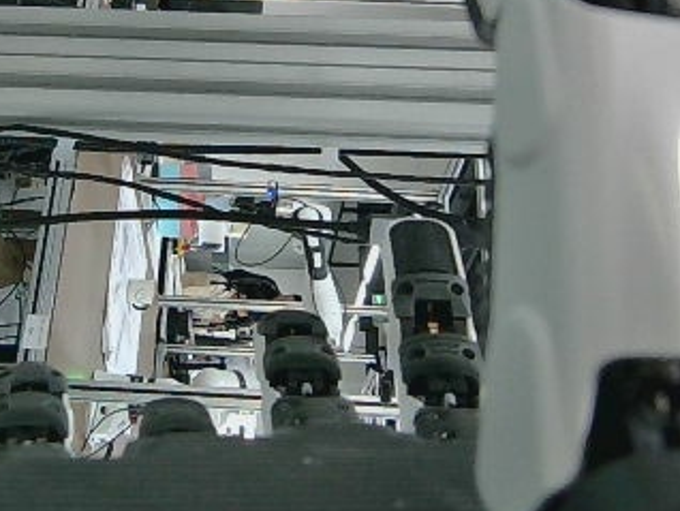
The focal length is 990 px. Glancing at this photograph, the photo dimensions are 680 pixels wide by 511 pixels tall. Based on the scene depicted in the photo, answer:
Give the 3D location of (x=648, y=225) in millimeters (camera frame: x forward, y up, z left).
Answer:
(101, 3, -30)

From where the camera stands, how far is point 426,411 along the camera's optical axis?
0.797 feet

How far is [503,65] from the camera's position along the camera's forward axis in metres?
0.115

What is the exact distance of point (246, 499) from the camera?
108mm

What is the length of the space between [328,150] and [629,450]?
40.2cm

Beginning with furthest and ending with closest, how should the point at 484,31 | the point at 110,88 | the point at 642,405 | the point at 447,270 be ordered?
1. the point at 110,88
2. the point at 447,270
3. the point at 484,31
4. the point at 642,405

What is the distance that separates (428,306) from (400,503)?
0.178m

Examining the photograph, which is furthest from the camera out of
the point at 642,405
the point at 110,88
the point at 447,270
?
the point at 110,88

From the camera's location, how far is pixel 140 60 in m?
0.464

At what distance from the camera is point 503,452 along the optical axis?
0.102 meters

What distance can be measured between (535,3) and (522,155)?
0.018 metres

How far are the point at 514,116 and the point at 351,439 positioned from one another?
0.044 meters

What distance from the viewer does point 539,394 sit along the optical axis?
0.099 m

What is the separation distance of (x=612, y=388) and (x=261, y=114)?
38.3cm

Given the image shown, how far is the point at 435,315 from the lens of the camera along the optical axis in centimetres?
28.5

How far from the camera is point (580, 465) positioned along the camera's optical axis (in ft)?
0.317

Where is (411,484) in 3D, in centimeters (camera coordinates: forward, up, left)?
(11.3, -2.5, -0.7)

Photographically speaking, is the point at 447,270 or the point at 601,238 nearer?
the point at 601,238

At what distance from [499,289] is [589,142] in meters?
0.018

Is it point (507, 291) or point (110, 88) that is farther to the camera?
point (110, 88)

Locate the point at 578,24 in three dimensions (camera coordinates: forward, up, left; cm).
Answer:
(10.7, 2.5, -2.5)

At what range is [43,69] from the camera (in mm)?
458

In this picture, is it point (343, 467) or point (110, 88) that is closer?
point (343, 467)
